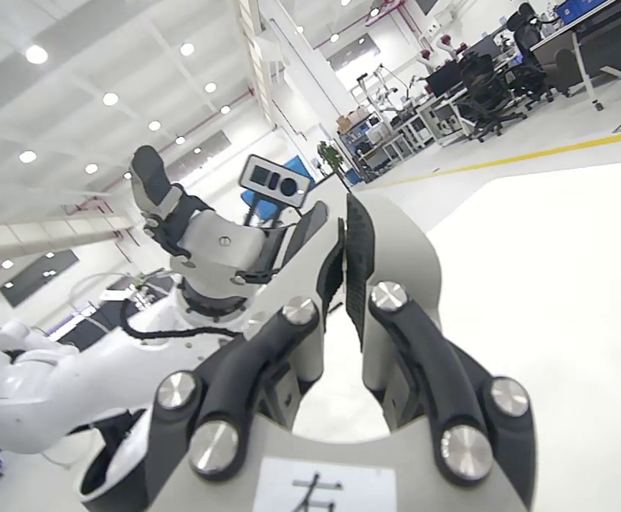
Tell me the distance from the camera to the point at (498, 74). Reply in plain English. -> It's 3.76 meters away.
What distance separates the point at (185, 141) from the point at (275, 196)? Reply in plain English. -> 7.05 meters or so.
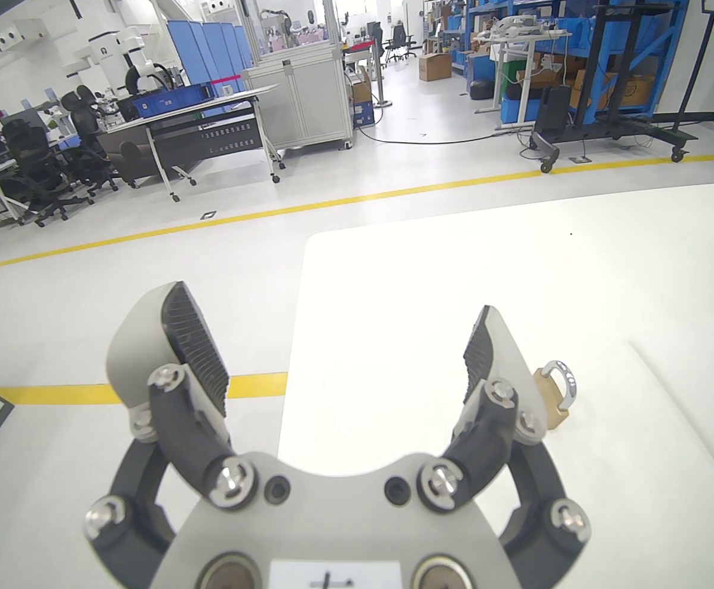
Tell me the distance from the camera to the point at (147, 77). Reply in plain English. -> It's 2.64 meters away.
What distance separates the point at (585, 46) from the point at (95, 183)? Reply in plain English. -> 5.33 meters or so.
